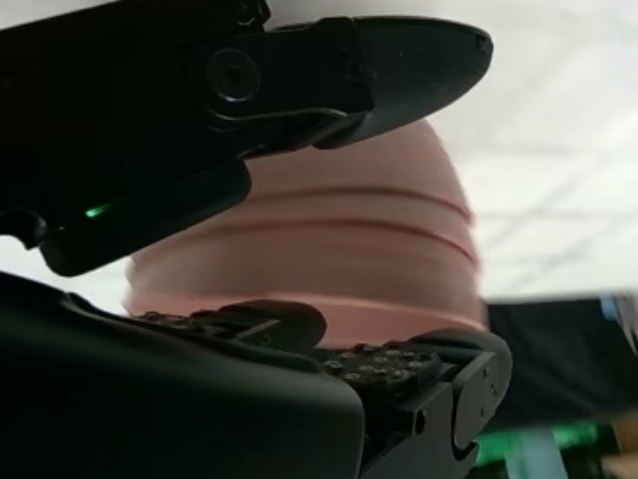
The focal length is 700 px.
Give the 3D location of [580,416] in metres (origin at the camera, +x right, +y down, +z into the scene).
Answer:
(0.380, 0.257, 0.988)

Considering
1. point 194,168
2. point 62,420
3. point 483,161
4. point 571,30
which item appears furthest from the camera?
point 483,161

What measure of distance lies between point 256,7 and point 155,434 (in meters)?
0.06

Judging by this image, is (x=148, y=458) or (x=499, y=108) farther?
(x=499, y=108)

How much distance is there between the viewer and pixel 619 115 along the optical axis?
0.30 m

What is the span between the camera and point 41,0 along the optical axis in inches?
7.53

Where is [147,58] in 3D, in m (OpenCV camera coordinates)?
(-0.020, -0.022, 0.084)

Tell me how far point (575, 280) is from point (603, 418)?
1.535ft

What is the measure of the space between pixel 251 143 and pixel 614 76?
227 mm

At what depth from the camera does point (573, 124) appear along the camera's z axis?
12.14 inches

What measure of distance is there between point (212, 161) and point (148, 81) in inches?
0.47

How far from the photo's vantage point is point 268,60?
91 mm

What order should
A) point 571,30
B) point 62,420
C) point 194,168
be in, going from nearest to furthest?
1. point 62,420
2. point 194,168
3. point 571,30

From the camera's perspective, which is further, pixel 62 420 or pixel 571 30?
pixel 571 30

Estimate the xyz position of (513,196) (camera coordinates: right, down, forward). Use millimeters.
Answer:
(111, -25, 389)

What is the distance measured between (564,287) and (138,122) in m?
0.61

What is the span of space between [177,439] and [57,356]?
0.01 metres

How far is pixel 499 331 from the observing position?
38.29 inches

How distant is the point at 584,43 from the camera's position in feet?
0.80

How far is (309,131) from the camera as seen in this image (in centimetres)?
9.9

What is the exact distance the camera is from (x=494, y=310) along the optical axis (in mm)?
974

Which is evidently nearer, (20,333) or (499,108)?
(20,333)

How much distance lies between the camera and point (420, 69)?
108 mm
